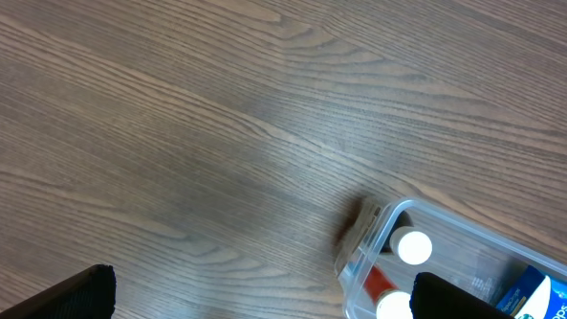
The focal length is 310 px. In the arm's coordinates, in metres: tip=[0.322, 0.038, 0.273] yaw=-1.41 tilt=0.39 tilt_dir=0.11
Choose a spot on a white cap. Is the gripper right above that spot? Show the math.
White cap: at (410, 242)
Where the gripper would land: (256, 187)
Gap right in the image ≈ 0.131 m
Gap up in the image ≈ -0.033 m
Image right, in the arm's axes = (cos(yaw), sin(yaw)) = (cos(-1.41), sin(-1.41)) = (0.160, -0.987)
Image up, in the arm's axes = (-sin(yaw), cos(yaw)) = (0.987, 0.160)
Move = gap right · image right + gap up · image up = 0.131 · (0.160, -0.987) + (-0.033) · (0.987, 0.160) = (-0.012, -0.135) m
Target = tip + move = (0.322, 0.038) + (-0.012, -0.135) = (0.310, -0.097) m
Length of the move = √((-0.012)² + (-0.135)²) = 0.136 m
Lined up (within 0.02 m)? 0.136 ≥ 0.02, so no
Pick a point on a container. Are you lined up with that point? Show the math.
Container: at (476, 259)
Where the gripper would land: (256, 187)
Gap right in the image ≈ 0.277 m
Gap up in the image ≈ -0.087 m
Image right, in the arm's axes = (cos(yaw), sin(yaw)) = (cos(-1.41), sin(-1.41)) = (0.160, -0.987)
Image up, in the arm's axes = (-sin(yaw), cos(yaw)) = (0.987, 0.160)
Move = gap right · image right + gap up · image up = 0.277 · (0.160, -0.987) + (-0.087) · (0.987, 0.160) = (-0.042, -0.287) m
Target = tip + move = (0.322, 0.038) + (-0.042, -0.287) = (0.280, -0.249) m
Length of the move = √((-0.042)² + (-0.287)²) = 0.290 m
Lined up (within 0.02 m)? 0.290 ≥ 0.02, so no
